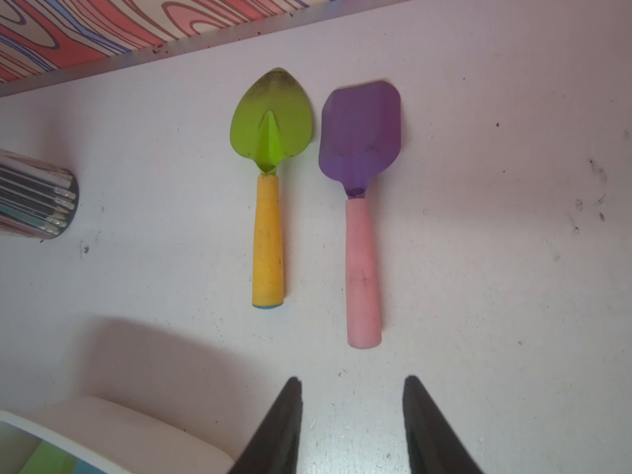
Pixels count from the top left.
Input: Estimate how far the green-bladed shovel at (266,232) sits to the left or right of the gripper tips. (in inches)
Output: left: 2.8
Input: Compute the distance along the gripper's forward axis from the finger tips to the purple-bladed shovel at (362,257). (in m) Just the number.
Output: 0.107
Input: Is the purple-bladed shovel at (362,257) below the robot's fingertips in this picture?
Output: no
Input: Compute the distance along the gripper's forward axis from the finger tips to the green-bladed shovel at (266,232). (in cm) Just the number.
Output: 13.4
